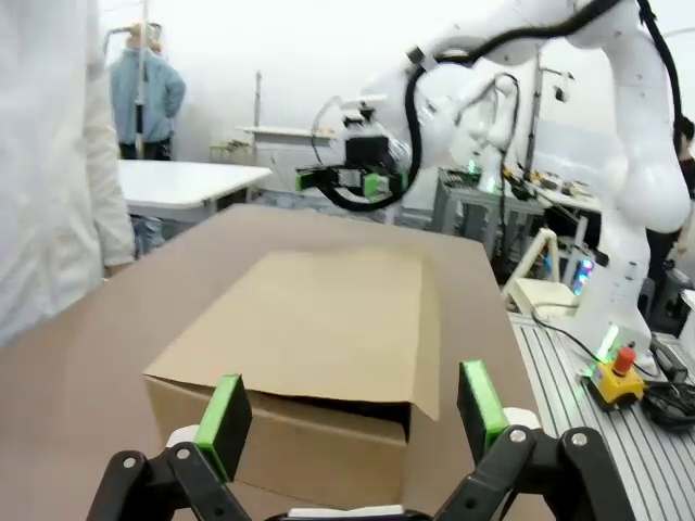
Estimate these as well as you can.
The camera is separated from the surface at (633, 429) by 19.6 inches.
From the lens, the surface at (177, 202) is about 36.6 inches away.
Judging by eye, the surface at (273, 115) is 149.4 inches from the camera.
Out of the surface at (498, 420) and the surface at (674, 411), the one further from the camera is the surface at (674, 411).
The surface at (653, 92) sits 17.6 inches from the camera.
Relative to the camera, the surface at (199, 91) sits at a depth of 147.0 inches.
